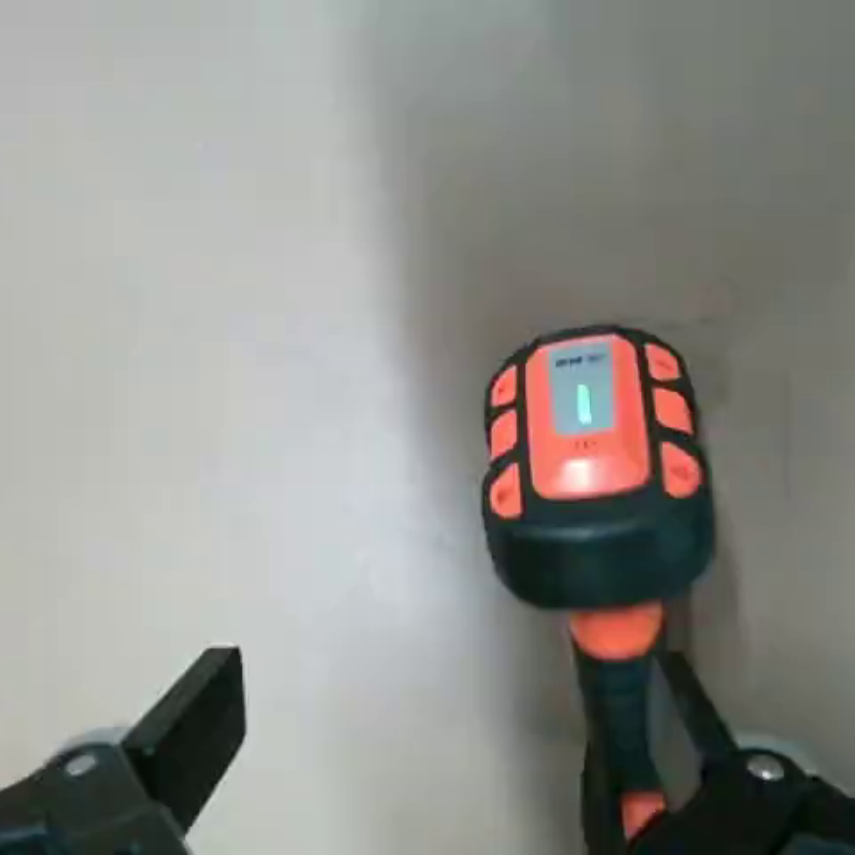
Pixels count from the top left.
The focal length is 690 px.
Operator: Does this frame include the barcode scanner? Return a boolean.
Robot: true
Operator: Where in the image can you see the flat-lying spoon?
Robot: I can't tell, because I don't see any flat-lying spoon.
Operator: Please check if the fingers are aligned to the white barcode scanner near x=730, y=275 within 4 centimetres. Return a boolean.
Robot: No white barcode scanner in view, so I can't say.
